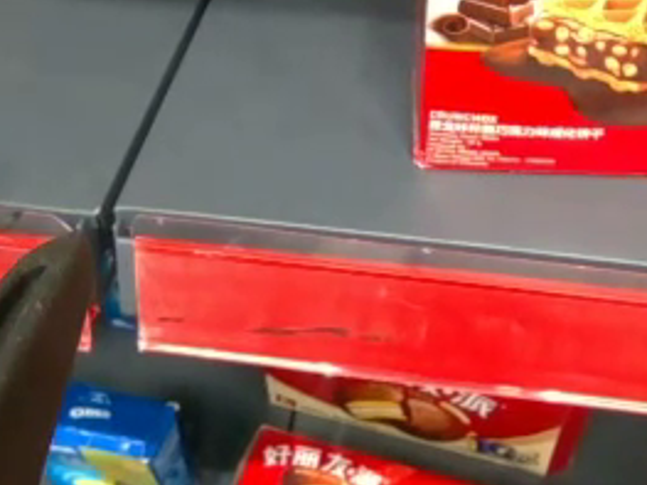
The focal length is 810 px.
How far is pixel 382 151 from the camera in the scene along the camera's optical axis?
11.09 inches

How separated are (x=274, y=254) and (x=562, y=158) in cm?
10.0

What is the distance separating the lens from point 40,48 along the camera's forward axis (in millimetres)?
335

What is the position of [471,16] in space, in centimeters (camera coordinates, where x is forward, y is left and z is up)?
(23.0, -4.2, 6.4)

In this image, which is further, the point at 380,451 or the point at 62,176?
the point at 380,451

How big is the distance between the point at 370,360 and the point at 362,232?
1.68 inches

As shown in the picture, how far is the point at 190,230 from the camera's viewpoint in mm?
267

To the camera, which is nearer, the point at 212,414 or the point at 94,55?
the point at 94,55

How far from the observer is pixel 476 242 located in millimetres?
252

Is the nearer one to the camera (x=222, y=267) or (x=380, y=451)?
(x=222, y=267)

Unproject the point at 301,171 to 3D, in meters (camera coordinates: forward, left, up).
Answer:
(0.278, 0.007, 0.024)

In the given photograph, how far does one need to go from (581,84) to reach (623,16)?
0.081ft

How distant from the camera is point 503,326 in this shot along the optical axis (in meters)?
0.251

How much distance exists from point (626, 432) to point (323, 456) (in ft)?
0.871

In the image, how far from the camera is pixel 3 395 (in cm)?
8.8

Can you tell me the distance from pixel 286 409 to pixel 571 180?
42.8 centimetres

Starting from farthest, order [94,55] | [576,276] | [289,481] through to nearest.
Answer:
1. [289,481]
2. [94,55]
3. [576,276]

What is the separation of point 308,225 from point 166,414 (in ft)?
1.015

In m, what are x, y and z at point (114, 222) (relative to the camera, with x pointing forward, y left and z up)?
(0.277, 0.071, 0.006)

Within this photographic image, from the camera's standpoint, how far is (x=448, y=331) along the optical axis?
255 mm

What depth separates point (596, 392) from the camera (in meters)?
0.251

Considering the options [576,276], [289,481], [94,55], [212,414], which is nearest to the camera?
[576,276]

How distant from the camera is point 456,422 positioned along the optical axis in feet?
1.956
